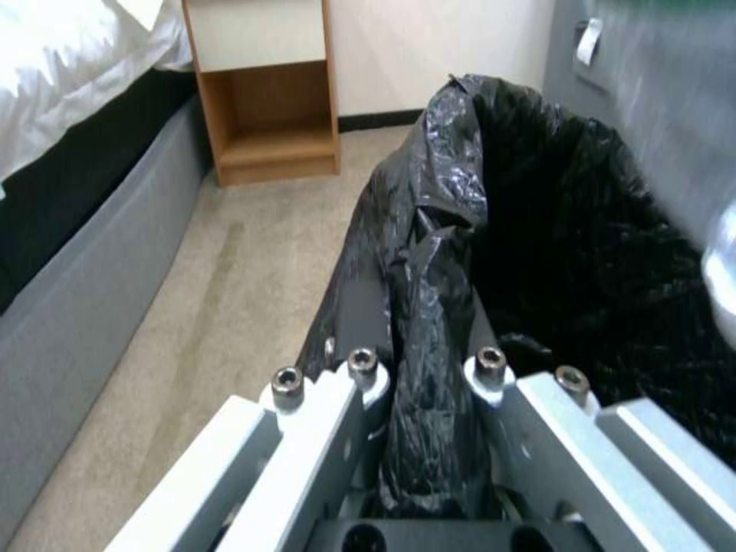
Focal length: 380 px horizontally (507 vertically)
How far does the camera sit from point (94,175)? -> 74.2 cm
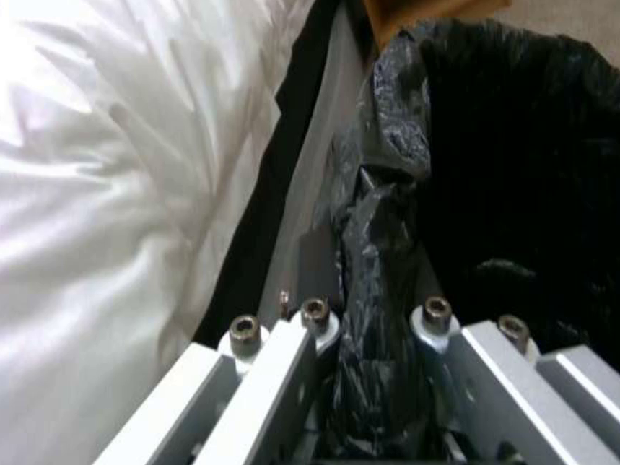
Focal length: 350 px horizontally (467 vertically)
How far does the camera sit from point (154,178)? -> 32.9 cm
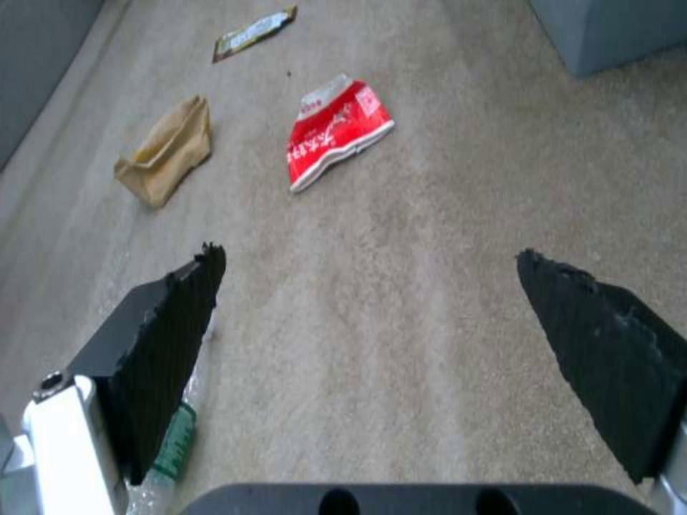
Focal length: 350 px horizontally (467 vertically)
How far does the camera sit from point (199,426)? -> 40.0 cm
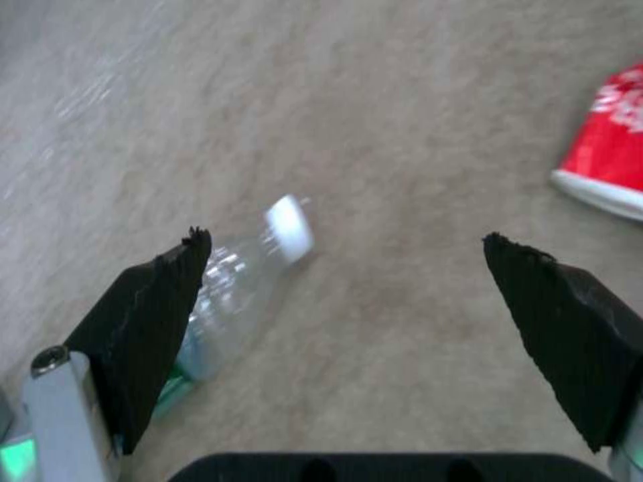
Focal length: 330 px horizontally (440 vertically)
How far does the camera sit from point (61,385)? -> 6.1 cm
